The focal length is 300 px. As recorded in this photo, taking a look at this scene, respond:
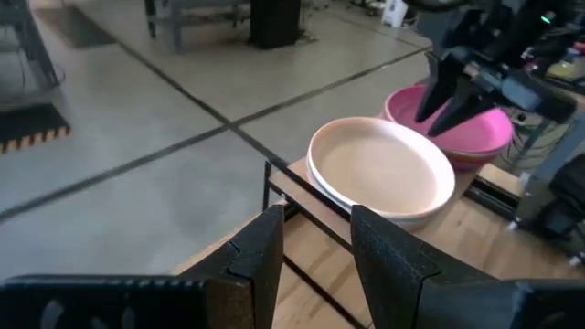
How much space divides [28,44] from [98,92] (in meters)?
0.604

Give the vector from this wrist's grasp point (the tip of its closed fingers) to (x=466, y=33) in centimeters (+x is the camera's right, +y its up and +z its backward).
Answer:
(14.6, 14.0, -15.6)

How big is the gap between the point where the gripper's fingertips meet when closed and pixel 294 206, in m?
0.263

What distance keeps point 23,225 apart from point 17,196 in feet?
0.731

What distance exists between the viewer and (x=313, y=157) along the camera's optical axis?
1.268 feet

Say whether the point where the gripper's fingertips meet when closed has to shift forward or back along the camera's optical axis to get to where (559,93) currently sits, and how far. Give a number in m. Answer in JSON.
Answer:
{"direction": "forward", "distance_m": 0.121}

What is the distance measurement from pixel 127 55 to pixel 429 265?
366.8 centimetres

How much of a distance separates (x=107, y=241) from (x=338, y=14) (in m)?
5.347

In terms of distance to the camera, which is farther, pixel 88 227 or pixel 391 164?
pixel 88 227

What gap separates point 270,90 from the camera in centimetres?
287.5

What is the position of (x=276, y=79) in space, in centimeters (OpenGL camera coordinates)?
(-18.5, 91.5, -308.2)

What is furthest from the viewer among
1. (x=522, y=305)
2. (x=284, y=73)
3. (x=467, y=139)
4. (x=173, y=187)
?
(x=284, y=73)

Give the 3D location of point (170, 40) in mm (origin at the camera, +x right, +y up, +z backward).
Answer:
(-1477, 1506, -3506)

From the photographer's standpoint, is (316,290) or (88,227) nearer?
(316,290)

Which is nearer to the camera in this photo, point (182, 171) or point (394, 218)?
point (394, 218)

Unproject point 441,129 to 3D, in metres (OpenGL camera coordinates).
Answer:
(0.163, 0.041, -0.324)

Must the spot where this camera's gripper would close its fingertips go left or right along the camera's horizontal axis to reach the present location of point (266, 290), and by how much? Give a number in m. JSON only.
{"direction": "left", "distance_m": 0.017}

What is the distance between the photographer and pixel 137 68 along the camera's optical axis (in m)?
2.853

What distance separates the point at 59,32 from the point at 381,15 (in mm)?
4872

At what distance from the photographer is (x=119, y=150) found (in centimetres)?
190.5

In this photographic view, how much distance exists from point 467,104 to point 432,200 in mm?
115

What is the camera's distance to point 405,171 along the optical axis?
39.9 cm

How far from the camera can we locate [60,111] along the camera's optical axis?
84.69 inches

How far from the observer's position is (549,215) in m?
0.557

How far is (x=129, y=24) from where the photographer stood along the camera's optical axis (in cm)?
375.8

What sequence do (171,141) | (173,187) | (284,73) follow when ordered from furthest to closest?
(284,73), (171,141), (173,187)

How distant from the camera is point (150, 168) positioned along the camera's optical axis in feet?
5.947
